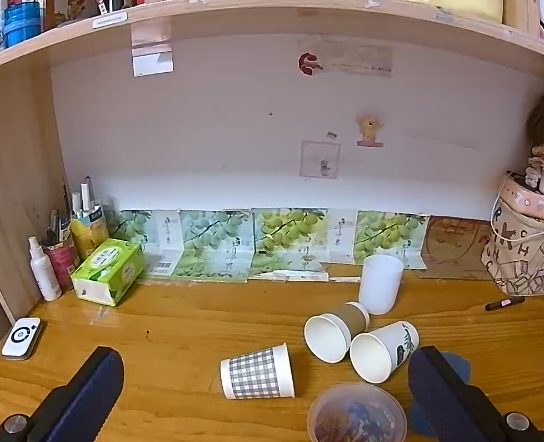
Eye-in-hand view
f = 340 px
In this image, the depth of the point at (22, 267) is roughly 52 cm.
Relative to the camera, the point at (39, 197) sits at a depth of 58 cm.
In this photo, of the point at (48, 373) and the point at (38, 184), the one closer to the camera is the point at (48, 373).
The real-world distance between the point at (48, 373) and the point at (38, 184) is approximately 37 cm.
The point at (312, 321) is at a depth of 46 cm.
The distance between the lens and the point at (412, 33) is 37 cm.
